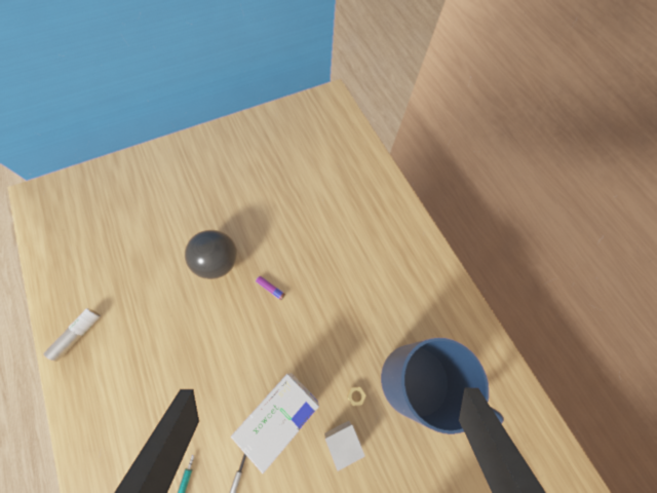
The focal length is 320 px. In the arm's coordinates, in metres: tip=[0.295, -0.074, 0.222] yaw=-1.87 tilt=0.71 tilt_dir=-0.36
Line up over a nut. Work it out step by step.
Nut: at (361, 395)
Where the gripper would land if it went straight down: (317, 380)
Error right in the picture ≈ 0.053 m
Error up in the picture ≈ -0.017 m
Picture right, in the arm's axes = (cos(yaw), sin(yaw)) = (cos(-1.87), sin(-1.87)) = (-0.295, -0.956)
Picture up, in the arm's axes = (-sin(yaw), cos(yaw)) = (0.956, -0.295)
Move = error right * picture right + error up * picture up = 0.053 * (-0.295, -0.956) + (-0.017) * (0.956, -0.295) = (-0.032, -0.046) m
Target = tip + move = (0.295, -0.074) + (-0.032, -0.046) = (0.263, -0.120) m
Distance to move = sqrt((-0.032)^2 + (-0.046)^2) = 0.056 m
Lined up before moving (within 0.02 m)? 0.056 >= 0.02, so no
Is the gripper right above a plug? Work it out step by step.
Plug: at (237, 477)
Where the gripper would land if it went straight down: (317, 380)
Error right in the picture ≈ -0.087 m
Error up in the picture ≈ -0.098 m
Picture right, in the arm's axes = (cos(yaw), sin(yaw)) = (cos(-1.87), sin(-1.87)) = (-0.295, -0.956)
Picture up, in the arm's axes = (-sin(yaw), cos(yaw)) = (0.956, -0.295)
Move = error right * picture right + error up * picture up = -0.087 * (-0.295, -0.956) + (-0.098) * (0.956, -0.295) = (-0.068, 0.112) m
Target = tip + move = (0.295, -0.074) + (-0.068, 0.112) = (0.227, 0.038) m
Distance to move = sqrt((-0.068)^2 + 0.112^2) = 0.131 m
Lined up (within 0.02 m)? 0.131 >= 0.02, so no
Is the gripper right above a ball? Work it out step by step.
Ball: at (210, 254)
Where the gripper would land if it went straight down: (317, 380)
Error right in the picture ≈ -0.131 m
Error up in the picture ≈ 0.143 m
Picture right, in the arm's axes = (cos(yaw), sin(yaw)) = (cos(-1.87), sin(-1.87)) = (-0.295, -0.956)
Picture up, in the arm's axes = (-sin(yaw), cos(yaw)) = (0.956, -0.295)
Move = error right * picture right + error up * picture up = -0.131 * (-0.295, -0.956) + 0.143 * (0.956, -0.295) = (0.175, 0.083) m
Target = tip + move = (0.295, -0.074) + (0.175, 0.083) = (0.470, 0.009) m
Distance to move = sqrt(0.175^2 + 0.083^2) = 0.194 m
Lined up (within 0.02 m)? 0.194 >= 0.02, so no
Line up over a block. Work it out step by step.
Block: at (344, 445)
Where the gripper would land if it went straight down: (317, 380)
Error right in the picture ≈ 0.029 m
Error up in the picture ≈ -0.064 m
Picture right, in the arm's axes = (cos(yaw), sin(yaw)) = (cos(-1.87), sin(-1.87)) = (-0.295, -0.956)
Picture up, in the arm's axes = (-sin(yaw), cos(yaw)) = (0.956, -0.295)
Move = error right * picture right + error up * picture up = 0.029 * (-0.295, -0.956) + (-0.064) * (0.956, -0.295) = (-0.070, -0.009) m
Target = tip + move = (0.295, -0.074) + (-0.070, -0.009) = (0.225, -0.083) m
Distance to move = sqrt((-0.070)^2 + (-0.009)^2) = 0.071 m
Lined up before moving (within 0.02 m)? 0.071 >= 0.02, so no
